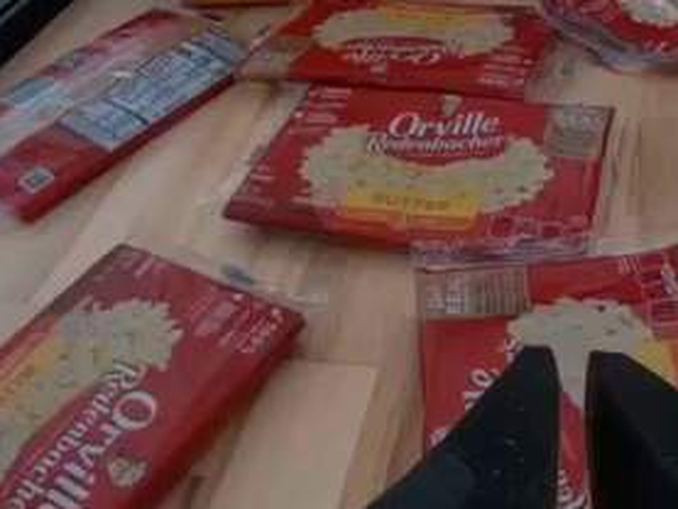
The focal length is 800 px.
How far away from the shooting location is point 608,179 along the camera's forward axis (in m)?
0.35

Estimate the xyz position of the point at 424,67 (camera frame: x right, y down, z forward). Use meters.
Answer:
(0.045, -0.098, 0.417)

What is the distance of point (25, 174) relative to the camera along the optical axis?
0.42 m

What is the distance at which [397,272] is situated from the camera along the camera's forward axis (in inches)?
13.21

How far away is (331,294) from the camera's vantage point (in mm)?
334

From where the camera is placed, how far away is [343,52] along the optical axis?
1.452 feet

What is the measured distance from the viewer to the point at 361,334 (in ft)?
1.04

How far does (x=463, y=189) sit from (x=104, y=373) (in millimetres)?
161

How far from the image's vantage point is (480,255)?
0.32m

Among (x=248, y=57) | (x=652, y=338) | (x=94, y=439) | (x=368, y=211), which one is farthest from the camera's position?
(x=248, y=57)

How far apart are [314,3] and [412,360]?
10.91 inches

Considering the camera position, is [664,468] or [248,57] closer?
[664,468]

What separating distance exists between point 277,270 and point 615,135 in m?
0.17

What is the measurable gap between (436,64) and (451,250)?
0.438 feet

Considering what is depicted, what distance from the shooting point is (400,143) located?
384mm

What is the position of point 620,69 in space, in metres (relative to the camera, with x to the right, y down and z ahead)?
(0.152, -0.101, 0.411)

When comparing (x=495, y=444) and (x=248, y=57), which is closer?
(x=495, y=444)

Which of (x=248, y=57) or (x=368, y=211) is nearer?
(x=368, y=211)

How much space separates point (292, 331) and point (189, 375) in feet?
0.13

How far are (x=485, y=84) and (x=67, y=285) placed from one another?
21.4 cm

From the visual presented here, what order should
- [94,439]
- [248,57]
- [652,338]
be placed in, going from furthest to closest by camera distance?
[248,57] → [94,439] → [652,338]

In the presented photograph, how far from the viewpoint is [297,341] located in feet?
1.05

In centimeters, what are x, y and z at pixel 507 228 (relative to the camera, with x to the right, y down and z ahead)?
(7.1, -1.1, 32.9)
